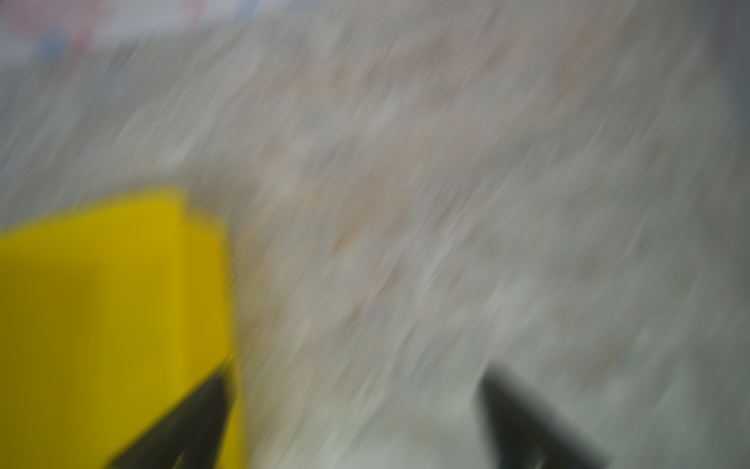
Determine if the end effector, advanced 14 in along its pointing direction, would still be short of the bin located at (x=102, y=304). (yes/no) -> no
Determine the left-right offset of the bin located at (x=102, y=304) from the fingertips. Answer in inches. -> 9.9 left
